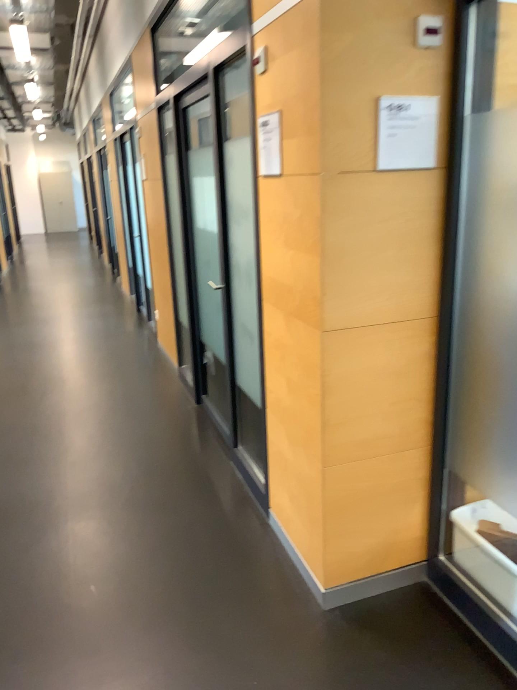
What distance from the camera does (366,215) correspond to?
180 centimetres

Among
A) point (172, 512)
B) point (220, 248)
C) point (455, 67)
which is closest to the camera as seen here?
point (455, 67)

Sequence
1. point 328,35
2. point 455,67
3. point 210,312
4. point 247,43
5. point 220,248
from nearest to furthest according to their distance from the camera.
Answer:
point 328,35 < point 455,67 < point 247,43 < point 220,248 < point 210,312

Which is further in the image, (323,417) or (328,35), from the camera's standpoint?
(323,417)

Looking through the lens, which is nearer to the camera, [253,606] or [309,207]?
[309,207]

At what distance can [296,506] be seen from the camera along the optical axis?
236 centimetres

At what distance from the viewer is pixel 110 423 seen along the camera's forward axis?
3.80 meters

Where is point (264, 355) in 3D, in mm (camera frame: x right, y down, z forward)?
(29, 82, 2543)

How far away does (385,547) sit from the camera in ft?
7.16

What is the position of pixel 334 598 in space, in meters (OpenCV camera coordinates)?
(0.29, 0.99, 2.17)

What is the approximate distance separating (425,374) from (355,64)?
1.04m

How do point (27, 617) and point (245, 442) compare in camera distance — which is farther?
point (245, 442)

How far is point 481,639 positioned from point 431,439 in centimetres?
68

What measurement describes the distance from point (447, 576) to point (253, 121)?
75.3 inches

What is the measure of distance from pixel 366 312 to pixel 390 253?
0.21m

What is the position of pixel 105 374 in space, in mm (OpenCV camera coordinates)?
(-1249, 305, 4688)

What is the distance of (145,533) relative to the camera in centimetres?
262

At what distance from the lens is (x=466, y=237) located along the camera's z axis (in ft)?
6.29

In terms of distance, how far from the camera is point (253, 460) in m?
3.11

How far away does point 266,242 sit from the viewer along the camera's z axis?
2.33 m

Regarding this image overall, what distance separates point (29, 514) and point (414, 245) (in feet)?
7.22

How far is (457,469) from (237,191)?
1.61 m

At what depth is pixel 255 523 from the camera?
2.67 m
